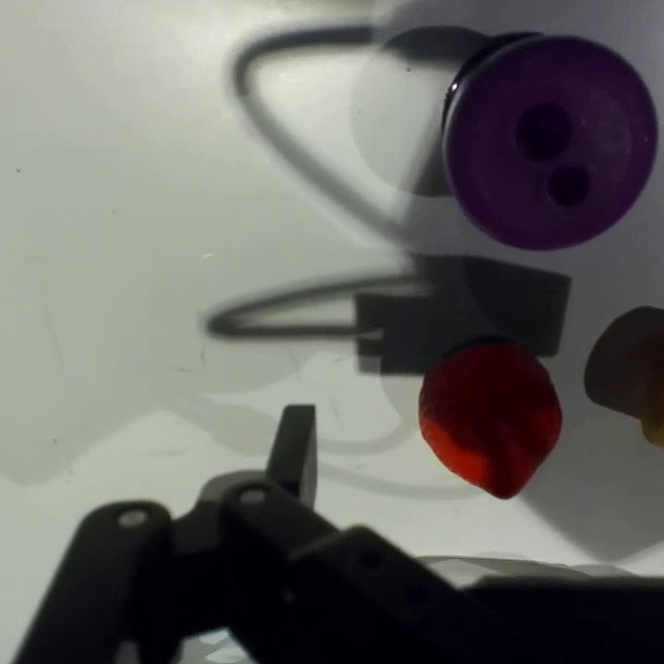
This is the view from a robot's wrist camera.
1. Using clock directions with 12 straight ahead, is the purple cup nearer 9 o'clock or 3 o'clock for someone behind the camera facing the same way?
3 o'clock
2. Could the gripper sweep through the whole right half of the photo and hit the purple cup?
yes
